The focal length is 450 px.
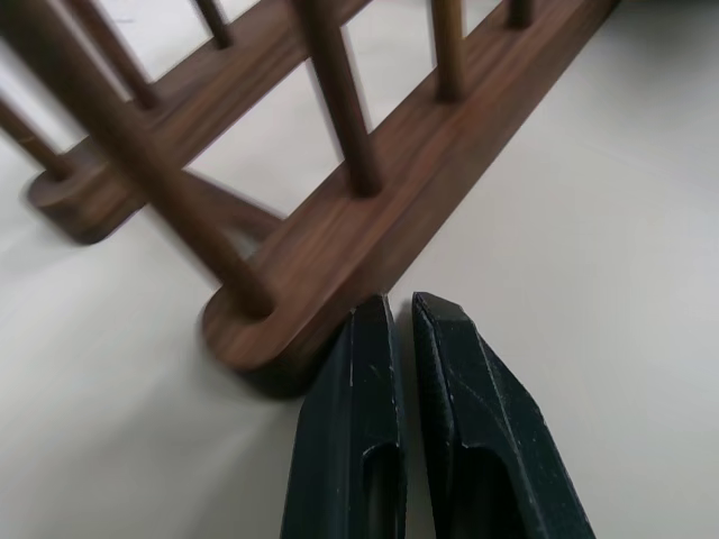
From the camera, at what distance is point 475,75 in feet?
0.392

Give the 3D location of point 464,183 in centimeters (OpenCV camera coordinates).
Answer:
(2.8, -2.4, 12.0)

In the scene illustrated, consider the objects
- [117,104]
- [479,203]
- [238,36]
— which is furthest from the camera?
[238,36]

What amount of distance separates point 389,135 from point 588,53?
0.091 meters

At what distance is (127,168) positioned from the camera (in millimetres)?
64

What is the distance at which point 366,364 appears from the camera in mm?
72

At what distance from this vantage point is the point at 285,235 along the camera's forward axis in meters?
0.100

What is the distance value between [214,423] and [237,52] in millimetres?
143

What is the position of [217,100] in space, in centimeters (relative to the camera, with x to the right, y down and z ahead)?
(-5.4, -6.5, 16.7)

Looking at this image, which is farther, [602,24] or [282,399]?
[602,24]

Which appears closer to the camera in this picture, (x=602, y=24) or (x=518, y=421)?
(x=518, y=421)

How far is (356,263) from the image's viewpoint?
0.093 metres

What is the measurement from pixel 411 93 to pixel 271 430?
9.1 cm

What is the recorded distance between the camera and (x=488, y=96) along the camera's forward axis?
11.5 centimetres

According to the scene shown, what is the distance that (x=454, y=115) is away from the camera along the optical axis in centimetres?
11.2

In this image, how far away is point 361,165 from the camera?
9.3 cm

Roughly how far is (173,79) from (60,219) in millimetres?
70

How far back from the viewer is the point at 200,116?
163mm

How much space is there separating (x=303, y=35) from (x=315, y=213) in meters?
0.038

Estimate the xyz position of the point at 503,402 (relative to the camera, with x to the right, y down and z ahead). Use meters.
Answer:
(0.021, 0.019, 0.065)

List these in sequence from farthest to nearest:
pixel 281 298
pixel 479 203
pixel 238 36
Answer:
pixel 238 36
pixel 479 203
pixel 281 298

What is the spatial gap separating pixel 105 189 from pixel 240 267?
0.098 meters

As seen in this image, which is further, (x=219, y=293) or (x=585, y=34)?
(x=585, y=34)
